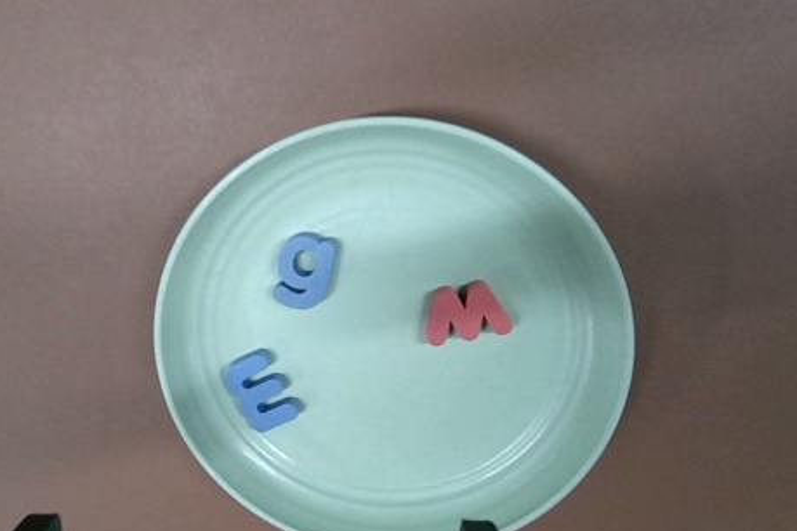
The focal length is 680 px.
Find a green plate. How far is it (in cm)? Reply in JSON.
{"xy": [415, 438], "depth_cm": 31.7}
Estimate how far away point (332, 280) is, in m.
0.300
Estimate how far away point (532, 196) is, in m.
0.264
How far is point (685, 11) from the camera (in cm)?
25.1
